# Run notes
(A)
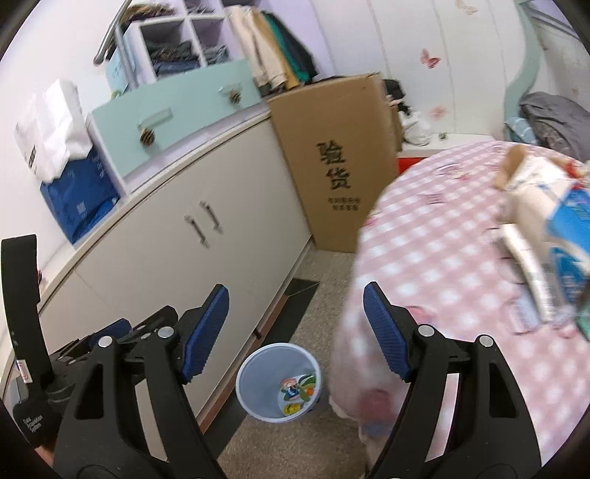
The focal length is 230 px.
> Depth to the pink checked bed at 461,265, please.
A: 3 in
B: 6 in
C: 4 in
B
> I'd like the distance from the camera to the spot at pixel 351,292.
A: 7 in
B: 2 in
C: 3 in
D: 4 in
A
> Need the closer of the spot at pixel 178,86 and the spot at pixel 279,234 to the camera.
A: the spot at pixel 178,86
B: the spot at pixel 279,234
A
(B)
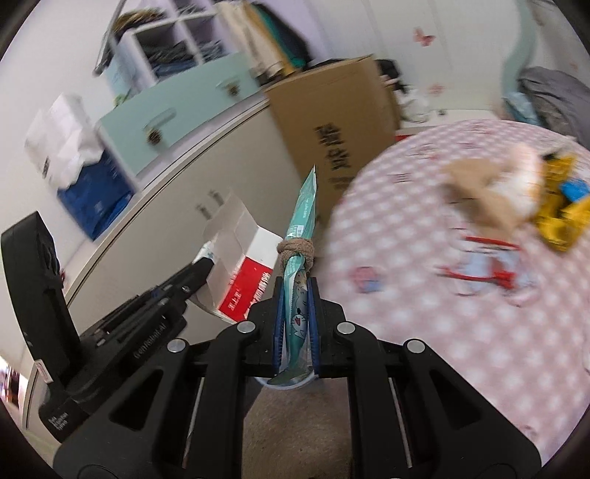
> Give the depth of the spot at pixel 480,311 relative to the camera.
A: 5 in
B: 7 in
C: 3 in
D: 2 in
A
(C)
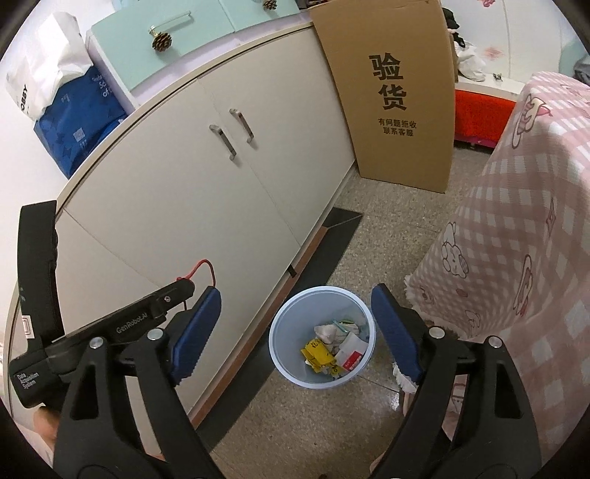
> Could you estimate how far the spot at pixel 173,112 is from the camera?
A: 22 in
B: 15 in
B
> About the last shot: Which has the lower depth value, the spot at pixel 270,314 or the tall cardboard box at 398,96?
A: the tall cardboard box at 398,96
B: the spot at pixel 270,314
A
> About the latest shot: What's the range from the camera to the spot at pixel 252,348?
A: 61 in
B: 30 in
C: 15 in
B
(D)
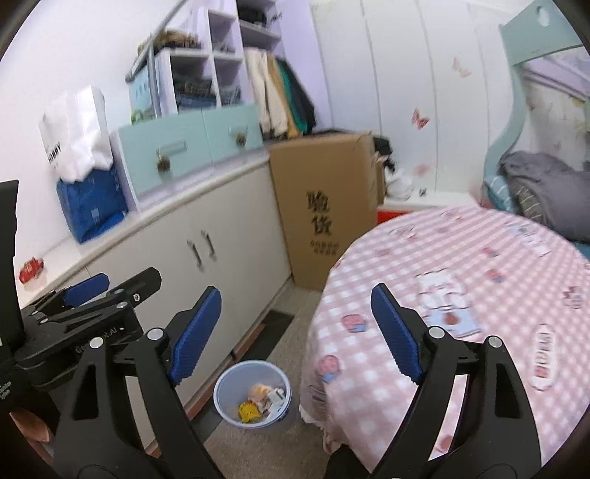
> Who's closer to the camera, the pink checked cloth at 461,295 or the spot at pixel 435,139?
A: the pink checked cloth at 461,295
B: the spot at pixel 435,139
A
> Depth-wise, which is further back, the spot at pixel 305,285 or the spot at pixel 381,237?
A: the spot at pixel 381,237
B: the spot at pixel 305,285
B
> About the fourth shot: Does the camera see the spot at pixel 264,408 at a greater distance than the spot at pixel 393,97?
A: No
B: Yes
A
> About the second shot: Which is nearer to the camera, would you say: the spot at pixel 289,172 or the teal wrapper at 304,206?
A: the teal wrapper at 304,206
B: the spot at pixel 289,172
A
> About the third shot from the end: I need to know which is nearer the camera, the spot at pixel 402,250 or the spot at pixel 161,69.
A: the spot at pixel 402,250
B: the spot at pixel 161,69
A
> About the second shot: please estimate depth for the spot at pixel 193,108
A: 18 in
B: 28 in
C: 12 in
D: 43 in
B
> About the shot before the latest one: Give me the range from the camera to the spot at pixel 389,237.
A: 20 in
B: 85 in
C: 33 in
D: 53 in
C
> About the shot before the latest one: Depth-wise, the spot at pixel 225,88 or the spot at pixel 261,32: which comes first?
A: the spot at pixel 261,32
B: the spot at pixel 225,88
B
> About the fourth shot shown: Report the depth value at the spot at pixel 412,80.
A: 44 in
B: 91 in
A
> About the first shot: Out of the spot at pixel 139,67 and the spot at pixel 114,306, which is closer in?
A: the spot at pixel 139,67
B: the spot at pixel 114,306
B
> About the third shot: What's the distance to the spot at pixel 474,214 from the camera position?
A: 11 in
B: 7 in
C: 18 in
B
